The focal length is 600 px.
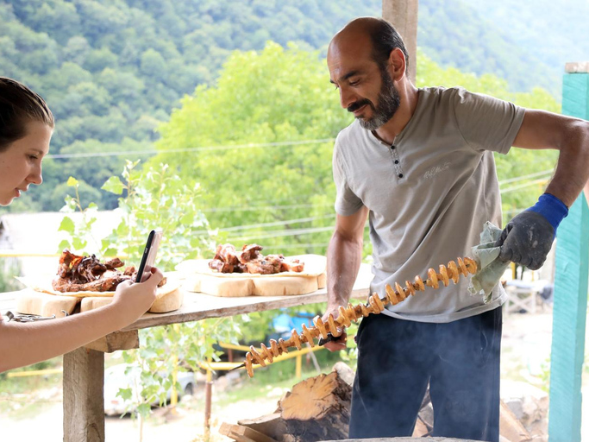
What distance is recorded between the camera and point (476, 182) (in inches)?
99.6

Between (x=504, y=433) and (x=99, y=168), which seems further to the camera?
(x=99, y=168)

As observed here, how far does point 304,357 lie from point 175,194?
56.7 ft

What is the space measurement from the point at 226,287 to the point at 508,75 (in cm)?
2485

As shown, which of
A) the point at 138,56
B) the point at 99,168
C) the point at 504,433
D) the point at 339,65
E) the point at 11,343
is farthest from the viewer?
the point at 138,56

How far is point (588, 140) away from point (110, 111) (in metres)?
20.8

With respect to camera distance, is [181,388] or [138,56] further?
[138,56]

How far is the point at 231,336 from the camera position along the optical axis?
16.3 ft

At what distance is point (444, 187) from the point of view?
250 cm

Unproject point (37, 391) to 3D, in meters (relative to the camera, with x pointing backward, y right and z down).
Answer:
(-14.88, -6.44, 4.27)

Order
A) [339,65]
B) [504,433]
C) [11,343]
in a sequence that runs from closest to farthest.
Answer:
1. [11,343]
2. [339,65]
3. [504,433]

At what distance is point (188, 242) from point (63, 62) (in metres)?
18.4

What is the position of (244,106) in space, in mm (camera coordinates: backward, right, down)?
(-21105, -1765, -4027)

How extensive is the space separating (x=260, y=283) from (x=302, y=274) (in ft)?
0.82

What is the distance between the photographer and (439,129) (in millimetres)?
2543

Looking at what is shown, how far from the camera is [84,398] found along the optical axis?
2.80 metres

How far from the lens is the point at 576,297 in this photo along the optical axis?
4032 mm

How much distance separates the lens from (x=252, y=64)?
20768mm

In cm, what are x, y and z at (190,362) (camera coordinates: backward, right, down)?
(-505, -88, 119)

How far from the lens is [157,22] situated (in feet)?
77.9

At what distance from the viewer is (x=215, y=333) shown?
4935 mm

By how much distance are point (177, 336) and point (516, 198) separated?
63.7 ft
